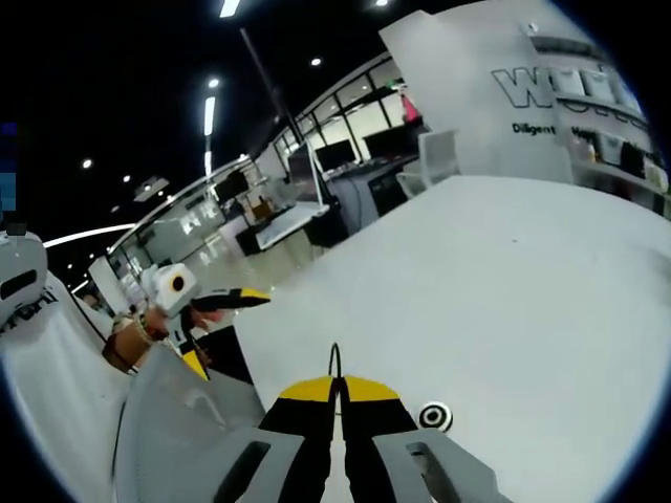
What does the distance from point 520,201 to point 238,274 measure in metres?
3.55

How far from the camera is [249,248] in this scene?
151.16 inches

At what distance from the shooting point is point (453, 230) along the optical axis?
0.53m

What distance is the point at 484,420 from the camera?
0.16m

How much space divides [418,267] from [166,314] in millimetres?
482

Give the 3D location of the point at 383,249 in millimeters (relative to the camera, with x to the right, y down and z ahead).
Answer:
(120, -48, 579)

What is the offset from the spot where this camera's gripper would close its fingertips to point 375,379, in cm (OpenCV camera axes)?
(4.8, 9.3, 15.0)

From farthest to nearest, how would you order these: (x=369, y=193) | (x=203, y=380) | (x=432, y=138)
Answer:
1. (x=369, y=193)
2. (x=432, y=138)
3. (x=203, y=380)

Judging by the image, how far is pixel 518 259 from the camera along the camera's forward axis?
340mm

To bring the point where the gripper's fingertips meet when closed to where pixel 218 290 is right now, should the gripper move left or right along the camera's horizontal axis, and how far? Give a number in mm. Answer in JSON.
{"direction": "left", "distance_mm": 199}

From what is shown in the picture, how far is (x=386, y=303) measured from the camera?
0.40m

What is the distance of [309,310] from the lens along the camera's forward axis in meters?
0.47

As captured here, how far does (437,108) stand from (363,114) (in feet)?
6.34

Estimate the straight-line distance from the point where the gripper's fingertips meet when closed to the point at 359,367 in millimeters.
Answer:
199

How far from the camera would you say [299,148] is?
2.332ft

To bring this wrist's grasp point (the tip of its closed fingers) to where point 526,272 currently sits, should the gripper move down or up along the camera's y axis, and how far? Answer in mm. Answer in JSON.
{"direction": "up", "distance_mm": 52}

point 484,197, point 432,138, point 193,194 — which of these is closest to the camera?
point 484,197

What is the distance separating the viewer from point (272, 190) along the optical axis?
5.11 meters

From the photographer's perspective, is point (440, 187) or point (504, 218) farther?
point (440, 187)

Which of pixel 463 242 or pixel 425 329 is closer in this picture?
pixel 425 329

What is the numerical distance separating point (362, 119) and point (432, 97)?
6.387ft

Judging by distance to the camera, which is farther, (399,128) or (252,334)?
(399,128)

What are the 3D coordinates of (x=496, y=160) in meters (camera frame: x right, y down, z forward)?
(1.659, -1.123, 1.679)

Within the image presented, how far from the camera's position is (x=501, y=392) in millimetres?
178

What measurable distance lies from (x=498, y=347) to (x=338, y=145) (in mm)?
2919

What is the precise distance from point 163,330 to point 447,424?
0.43 meters

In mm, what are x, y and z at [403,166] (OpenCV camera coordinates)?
(697, -1092, 2124)
